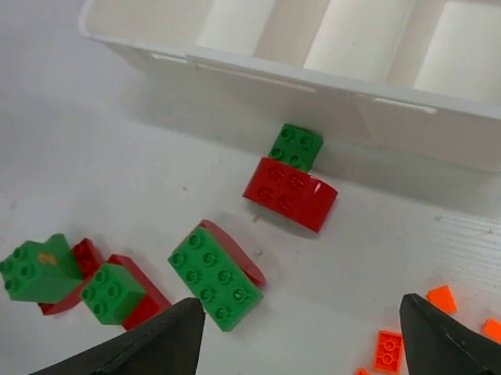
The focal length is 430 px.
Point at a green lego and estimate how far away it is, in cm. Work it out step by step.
Pixel: (41, 272)
Edges: (25, 242), (53, 303)
Apparent span = √((53 − 25)² + (303 − 242)²) = 67 px
True span ≈ 5.1 cm
Depth = focal length × true span ÷ apparent span = 430 × 5.1 ÷ 67 = 32.7 cm
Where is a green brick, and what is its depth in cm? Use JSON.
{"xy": [228, 294], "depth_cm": 26.2}
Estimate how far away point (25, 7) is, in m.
0.45
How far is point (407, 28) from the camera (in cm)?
24.1
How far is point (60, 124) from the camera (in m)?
0.40
